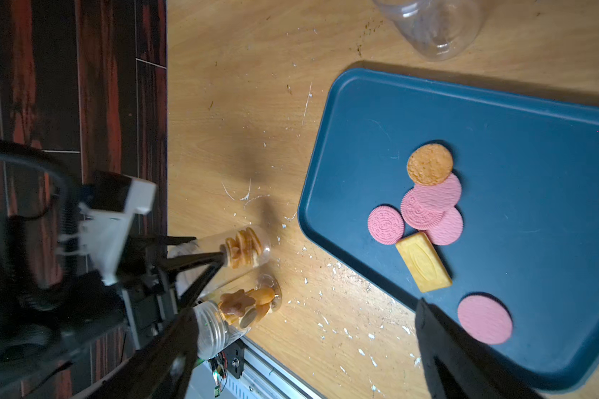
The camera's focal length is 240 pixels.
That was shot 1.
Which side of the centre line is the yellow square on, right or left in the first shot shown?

Right

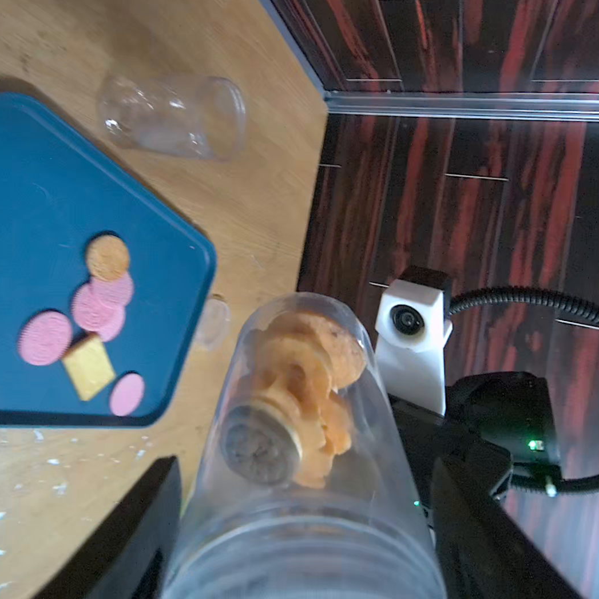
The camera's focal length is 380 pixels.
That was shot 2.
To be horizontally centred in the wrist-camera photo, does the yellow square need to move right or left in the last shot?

Right

